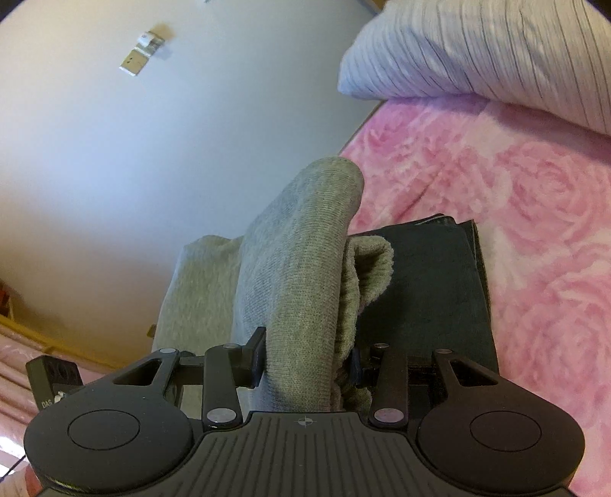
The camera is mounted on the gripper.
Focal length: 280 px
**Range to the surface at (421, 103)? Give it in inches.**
12.7 inches.

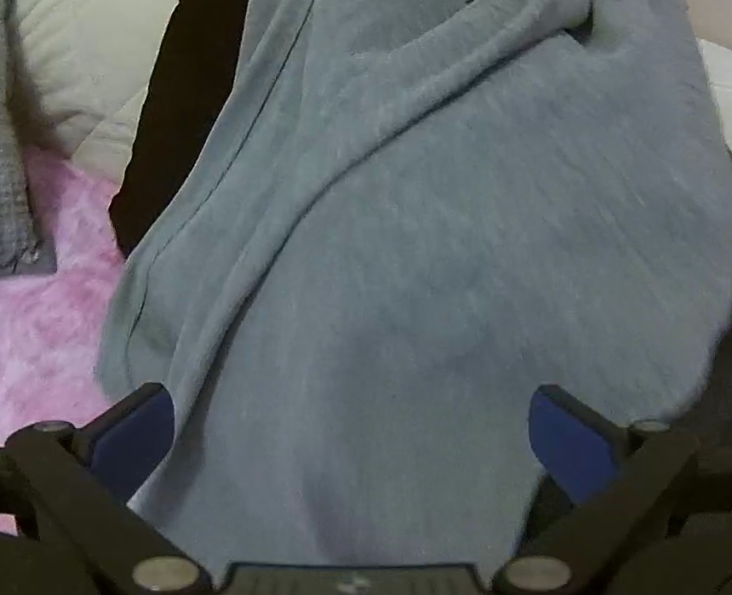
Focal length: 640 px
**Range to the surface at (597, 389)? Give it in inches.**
9.2 inches.

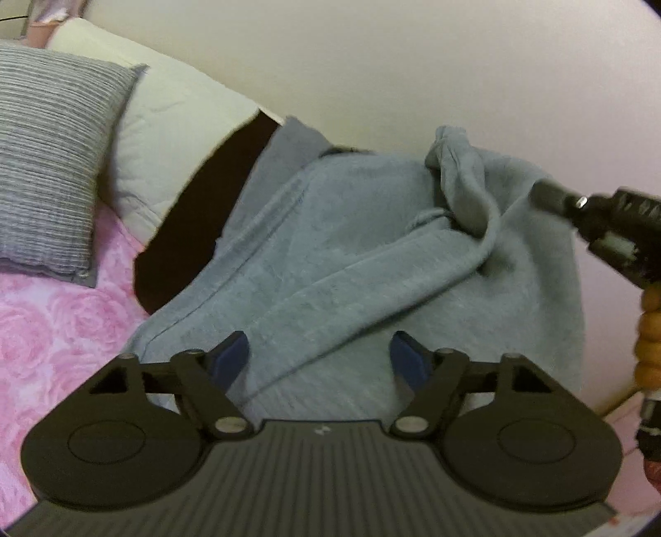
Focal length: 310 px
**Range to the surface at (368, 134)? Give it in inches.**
19.8 inches.

